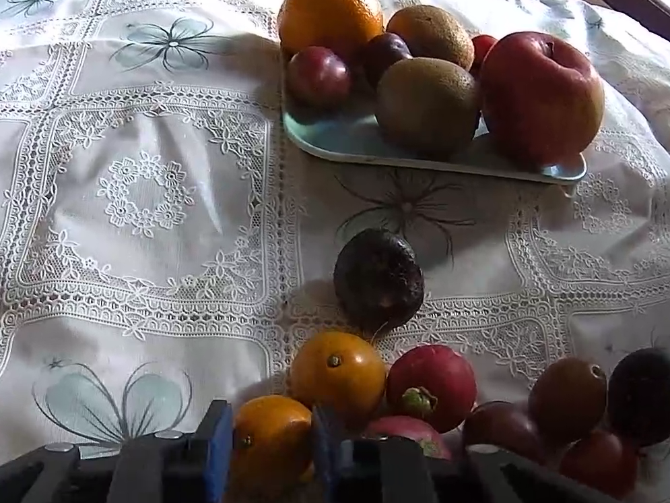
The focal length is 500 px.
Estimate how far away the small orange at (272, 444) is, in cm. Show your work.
Real span ≈ 3.9 cm
Endpoints: (269, 499), (275, 394)
Apparent span = √((275 - 269)² + (499 - 394)²) = 105 px
Depth = focal length × real span / apparent span = 500 × 3.9 / 105 = 18.6 cm
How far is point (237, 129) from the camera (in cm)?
26.4
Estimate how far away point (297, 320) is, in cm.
22.9
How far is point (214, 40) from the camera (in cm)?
30.5
